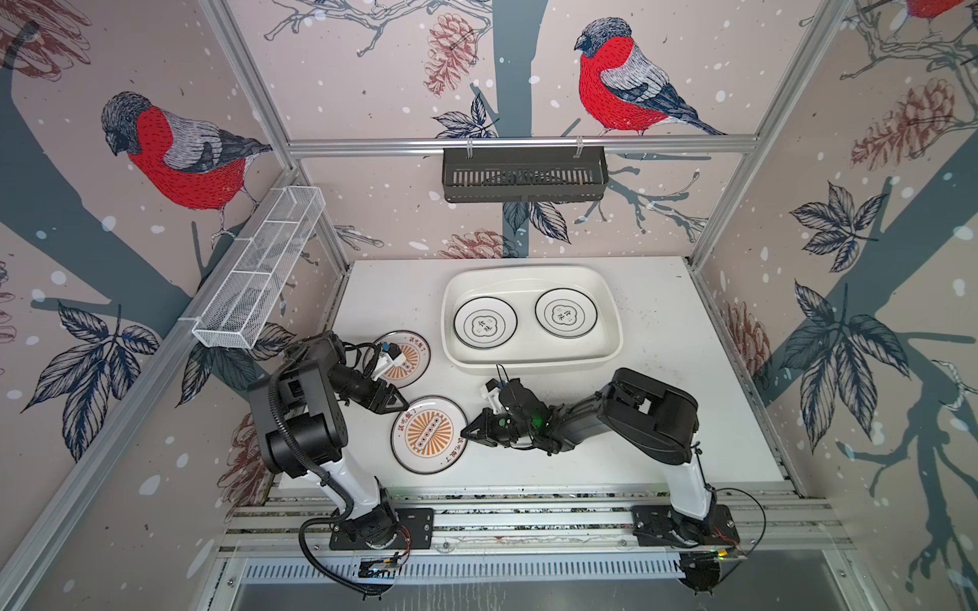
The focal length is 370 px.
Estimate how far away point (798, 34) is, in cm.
77.6
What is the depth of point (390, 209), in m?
1.12
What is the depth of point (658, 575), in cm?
70.1
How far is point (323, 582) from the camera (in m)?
0.69
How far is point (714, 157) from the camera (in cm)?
99.1
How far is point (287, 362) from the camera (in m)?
0.53
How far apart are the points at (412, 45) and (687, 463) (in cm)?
94.4
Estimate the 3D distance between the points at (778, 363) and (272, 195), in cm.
128.5
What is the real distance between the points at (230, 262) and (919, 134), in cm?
120.9
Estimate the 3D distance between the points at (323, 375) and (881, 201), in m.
0.94
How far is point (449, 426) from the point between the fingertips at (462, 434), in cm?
3.8
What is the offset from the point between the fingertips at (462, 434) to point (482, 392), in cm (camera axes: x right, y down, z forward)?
4.6, -9.3, 1.8
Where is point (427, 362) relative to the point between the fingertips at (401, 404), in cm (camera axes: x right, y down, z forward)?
3.9, -7.7, 11.3
